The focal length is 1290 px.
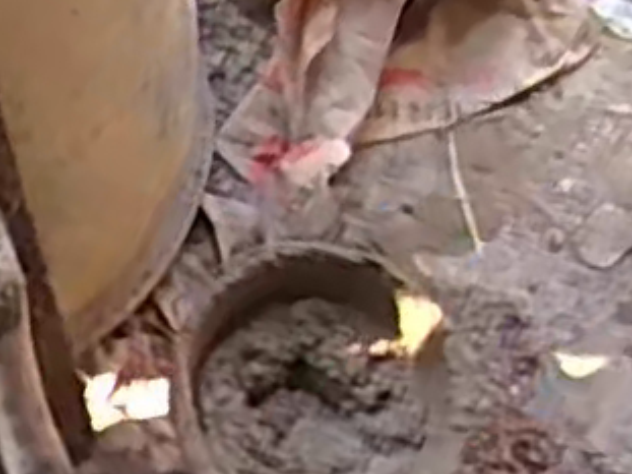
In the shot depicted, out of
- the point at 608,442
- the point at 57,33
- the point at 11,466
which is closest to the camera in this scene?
the point at 57,33

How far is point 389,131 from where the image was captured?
1.33 meters

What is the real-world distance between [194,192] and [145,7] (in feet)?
1.09

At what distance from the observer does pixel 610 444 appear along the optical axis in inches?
48.56

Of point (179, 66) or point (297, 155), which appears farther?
point (297, 155)

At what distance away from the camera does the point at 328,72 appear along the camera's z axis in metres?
1.27

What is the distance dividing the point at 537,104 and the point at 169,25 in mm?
508

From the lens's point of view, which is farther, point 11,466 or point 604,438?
point 604,438

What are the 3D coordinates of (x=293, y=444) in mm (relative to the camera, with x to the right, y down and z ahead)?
(-19, 173, 1103)

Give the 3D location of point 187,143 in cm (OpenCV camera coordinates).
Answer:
(-12.5, -9.2, 126.2)

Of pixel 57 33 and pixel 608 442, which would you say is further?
pixel 608 442

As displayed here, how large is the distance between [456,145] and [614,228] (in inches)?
7.11

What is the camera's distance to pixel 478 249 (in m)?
1.28

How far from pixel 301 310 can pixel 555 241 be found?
1.017ft

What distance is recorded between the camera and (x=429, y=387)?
111.2 cm

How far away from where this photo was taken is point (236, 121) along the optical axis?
131.8cm

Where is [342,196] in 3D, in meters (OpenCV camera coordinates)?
(0.026, -0.041, 1.289)

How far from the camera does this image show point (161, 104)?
1.05m

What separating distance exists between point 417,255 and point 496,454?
202 millimetres

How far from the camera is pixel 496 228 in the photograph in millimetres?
1299

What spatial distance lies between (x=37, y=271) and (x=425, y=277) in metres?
0.43

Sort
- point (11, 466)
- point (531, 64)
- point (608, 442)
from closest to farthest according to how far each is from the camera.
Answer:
point (11, 466)
point (608, 442)
point (531, 64)

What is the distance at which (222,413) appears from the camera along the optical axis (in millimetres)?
1068
